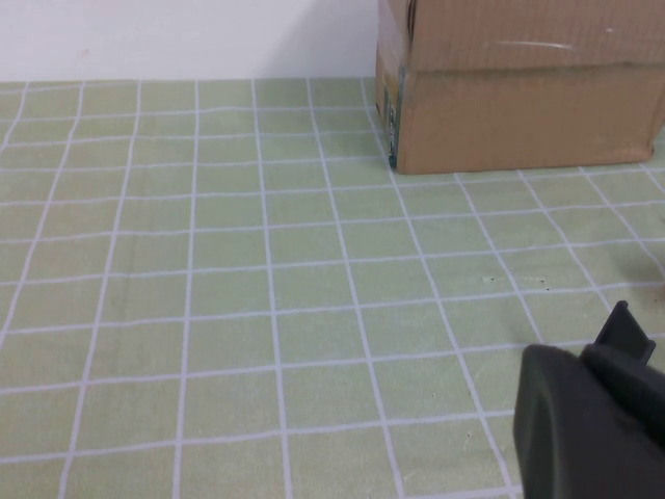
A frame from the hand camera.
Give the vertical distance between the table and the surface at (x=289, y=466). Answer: 0 mm
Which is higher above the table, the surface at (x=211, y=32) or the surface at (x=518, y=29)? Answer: the surface at (x=518, y=29)
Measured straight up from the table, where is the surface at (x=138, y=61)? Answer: 23 mm
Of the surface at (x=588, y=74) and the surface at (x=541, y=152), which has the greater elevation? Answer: the surface at (x=588, y=74)
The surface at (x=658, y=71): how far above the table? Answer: 78 mm
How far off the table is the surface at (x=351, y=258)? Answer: 0 mm
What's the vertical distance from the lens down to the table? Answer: 264 mm
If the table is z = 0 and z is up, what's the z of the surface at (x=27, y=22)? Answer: 58 mm
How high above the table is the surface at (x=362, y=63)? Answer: 17 mm
